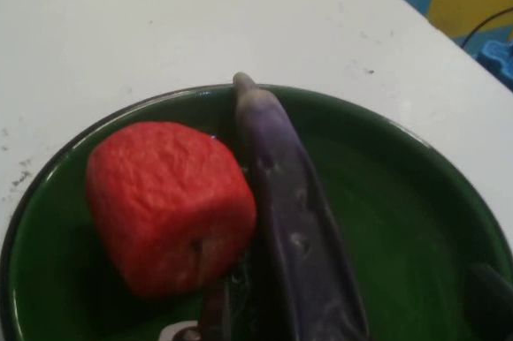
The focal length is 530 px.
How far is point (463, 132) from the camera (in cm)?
34.8
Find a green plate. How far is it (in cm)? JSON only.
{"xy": [415, 223], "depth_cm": 27.5}
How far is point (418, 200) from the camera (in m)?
0.279
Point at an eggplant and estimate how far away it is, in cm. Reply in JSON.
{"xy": [312, 322], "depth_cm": 20.1}
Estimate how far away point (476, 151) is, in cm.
33.6
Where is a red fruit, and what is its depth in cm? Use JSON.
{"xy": [171, 201], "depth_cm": 20.3}
